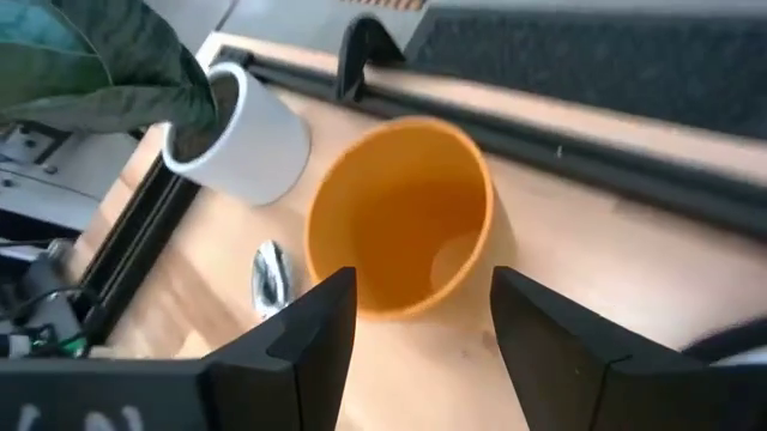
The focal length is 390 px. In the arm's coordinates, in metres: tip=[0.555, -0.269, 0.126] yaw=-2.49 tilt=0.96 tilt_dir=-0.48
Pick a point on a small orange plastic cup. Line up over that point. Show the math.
Small orange plastic cup: pixel (402, 213)
Going straight down, the gripper lands at: (452, 300)
Error right in the picture ≈ -0.041 m
Error up in the picture ≈ 0.062 m
Picture right, in the arm's axes = (cos(yaw), sin(yaw)) = (cos(-2.49), sin(-2.49)) = (-0.795, -0.606)
Picture up, in the arm's axes = (-sin(yaw), cos(yaw)) = (0.606, -0.795)
Move = error right × picture right + error up × picture up = -0.041 × (-0.795, -0.606) + 0.062 × (0.606, -0.795) = (0.070, -0.024) m
New position = tip + move = (0.555, -0.269) + (0.070, -0.024) = (0.625, -0.293) m
Distance to move = √(0.070² + (-0.024)²) = 0.074 m
Already lined up (within 0.02 m)? 0.074 ≥ 0.02, so no
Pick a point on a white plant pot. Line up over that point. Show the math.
White plant pot: pixel (241, 134)
Going straight down, the gripper lands at: (452, 300)
Error right in the picture ≈ -0.161 m
Error up in the picture ≈ 0.150 m
Picture right, in the arm's axes = (cos(yaw), sin(yaw)) = (cos(-2.49), sin(-2.49)) = (-0.795, -0.606)
Picture up, in the arm's axes = (-sin(yaw), cos(yaw)) = (0.606, -0.795)
Move = error right × picture right + error up × picture up = -0.161 × (-0.795, -0.606) + 0.150 × (0.606, -0.795) = (0.219, -0.022) m
New position = tip + move = (0.555, -0.269) + (0.219, -0.022) = (0.774, -0.291) m
Distance to move = √(0.219² + (-0.022)²) = 0.220 m
Already lined up (within 0.02 m)? 0.220 ≥ 0.02, so no
